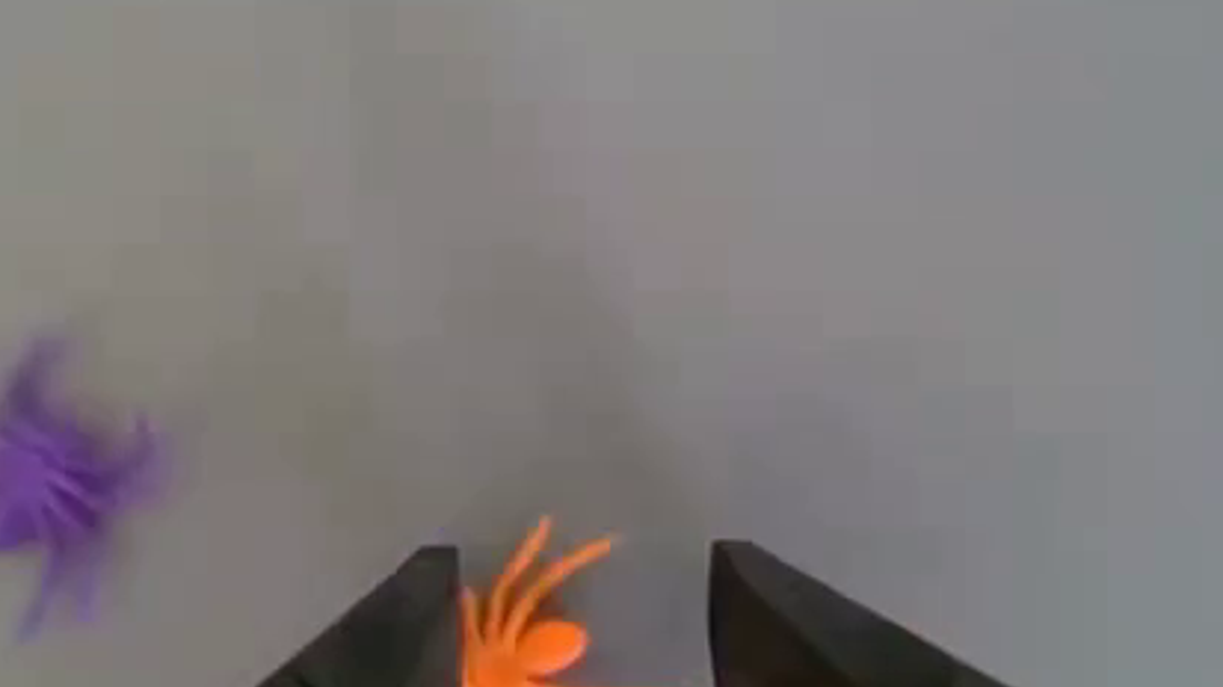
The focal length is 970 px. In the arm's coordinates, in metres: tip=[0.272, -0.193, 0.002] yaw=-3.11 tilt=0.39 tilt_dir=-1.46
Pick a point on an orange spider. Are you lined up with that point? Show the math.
Orange spider: at (531, 673)
Where the gripper would land: (580, 592)
Offset right in the picture ~ -0.006 m
Offset up in the picture ~ -0.010 m
Picture right, in the arm's axes = (cos(yaw), sin(yaw)) = (cos(-3.11), sin(-3.11)) = (-1.000, -0.032)
Picture up, in the arm's axes = (-sin(yaw), cos(yaw)) = (0.032, -1.000)
Move = offset right * picture right + offset up * picture up = -0.006 * (-1.000, -0.032) + (-0.010) * (0.032, -1.000) = (0.006, 0.010) m
Target = tip + move = (0.272, -0.193) + (0.006, 0.010) = (0.278, -0.183) m
Length of the move = sqrt(0.006**2 + 0.010**2) = 0.012 m
Lined up (within 0.02 m)? 0.012 < 0.02, so yes
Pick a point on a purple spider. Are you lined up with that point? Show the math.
Purple spider: at (28, 475)
Where the gripper would land: (580, 592)
Offset right in the picture ~ -0.068 m
Offset up in the picture ~ 0.014 m
Picture right, in the arm's axes = (cos(yaw), sin(yaw)) = (cos(-3.11), sin(-3.11)) = (-1.000, -0.032)
Picture up, in the arm's axes = (-sin(yaw), cos(yaw)) = (0.032, -1.000)
Move = offset right * picture right + offset up * picture up = -0.068 * (-1.000, -0.032) + 0.014 * (0.032, -1.000) = (0.068, -0.012) m
Target = tip + move = (0.272, -0.193) + (0.068, -0.012) = (0.340, -0.205) m
Length of the move = sqrt(0.068**2 + (-0.012)**2) = 0.069 m
Lined up (within 0.02 m)? 0.069 >= 0.02, so no
